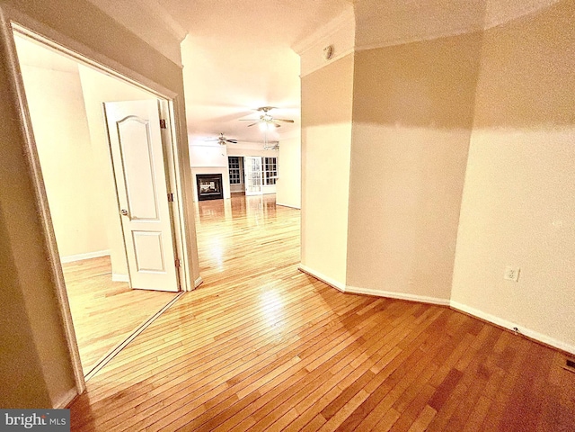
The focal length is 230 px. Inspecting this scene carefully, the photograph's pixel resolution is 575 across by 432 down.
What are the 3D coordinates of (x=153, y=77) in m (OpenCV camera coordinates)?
(-1.20, -1.23, 2.01)

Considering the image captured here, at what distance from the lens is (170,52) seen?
87.6 inches

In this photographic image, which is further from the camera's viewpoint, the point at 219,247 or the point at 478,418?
the point at 219,247

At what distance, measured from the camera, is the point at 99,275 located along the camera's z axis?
3086mm

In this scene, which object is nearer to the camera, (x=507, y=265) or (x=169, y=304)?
(x=507, y=265)

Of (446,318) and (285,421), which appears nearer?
(285,421)

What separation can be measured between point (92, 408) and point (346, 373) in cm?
158

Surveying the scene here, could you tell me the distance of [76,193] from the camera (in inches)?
140

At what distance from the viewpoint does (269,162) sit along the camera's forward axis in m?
12.0

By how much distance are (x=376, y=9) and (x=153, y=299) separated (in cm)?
361

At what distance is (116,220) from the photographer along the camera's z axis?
275cm

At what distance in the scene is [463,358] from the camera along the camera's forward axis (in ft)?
5.45

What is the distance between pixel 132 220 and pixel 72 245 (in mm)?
2071

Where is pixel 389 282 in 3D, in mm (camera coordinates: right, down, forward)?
(1104, 715, 2436)

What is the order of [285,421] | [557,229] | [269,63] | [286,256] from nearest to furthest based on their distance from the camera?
[285,421]
[557,229]
[269,63]
[286,256]

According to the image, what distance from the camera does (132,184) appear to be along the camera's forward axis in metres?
2.47

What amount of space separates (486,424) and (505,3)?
2895 millimetres

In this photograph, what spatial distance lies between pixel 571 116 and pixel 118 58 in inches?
128

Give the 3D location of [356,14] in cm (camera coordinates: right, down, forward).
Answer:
(62, -181, 203)

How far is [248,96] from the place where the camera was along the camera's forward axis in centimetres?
436

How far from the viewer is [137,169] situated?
2.43 m

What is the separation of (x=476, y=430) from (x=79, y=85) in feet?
18.6

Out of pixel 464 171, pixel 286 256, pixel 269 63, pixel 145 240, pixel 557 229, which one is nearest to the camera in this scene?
pixel 557 229
